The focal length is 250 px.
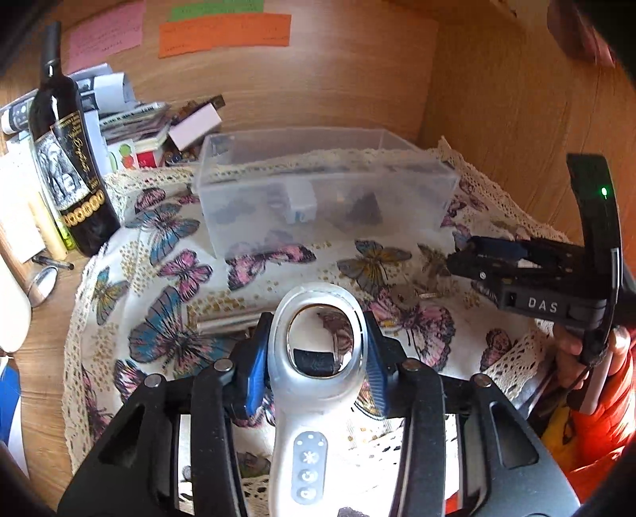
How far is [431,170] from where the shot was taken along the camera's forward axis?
25.5 centimetres

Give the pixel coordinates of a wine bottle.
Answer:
(68,159)

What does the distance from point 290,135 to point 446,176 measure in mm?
202

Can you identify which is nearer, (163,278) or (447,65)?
(163,278)

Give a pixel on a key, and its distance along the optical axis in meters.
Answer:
(406,296), 0.194 meters

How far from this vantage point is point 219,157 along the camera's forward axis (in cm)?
28.5

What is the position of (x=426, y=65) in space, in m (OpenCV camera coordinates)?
(0.230, -0.408, 0.362)

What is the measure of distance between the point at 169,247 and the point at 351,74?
0.407m

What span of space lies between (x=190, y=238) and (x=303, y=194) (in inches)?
4.74

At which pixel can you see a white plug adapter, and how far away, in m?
(300,205), 0.195 m

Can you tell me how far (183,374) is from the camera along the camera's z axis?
0.128m

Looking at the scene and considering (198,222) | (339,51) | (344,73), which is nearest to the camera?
(198,222)

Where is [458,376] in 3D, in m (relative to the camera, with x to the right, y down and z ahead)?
(0.102, 0.086, 0.140)

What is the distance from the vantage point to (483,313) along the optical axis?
0.183 meters

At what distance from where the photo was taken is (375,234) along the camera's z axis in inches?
9.82

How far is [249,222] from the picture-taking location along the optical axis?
19.1 cm

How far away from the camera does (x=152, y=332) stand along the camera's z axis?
0.145 meters

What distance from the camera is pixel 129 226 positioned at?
0.699ft

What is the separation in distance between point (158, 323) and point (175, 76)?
35.4 cm

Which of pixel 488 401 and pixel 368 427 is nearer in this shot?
pixel 488 401

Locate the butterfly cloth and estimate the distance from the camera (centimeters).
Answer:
[171,271], 18.8 centimeters
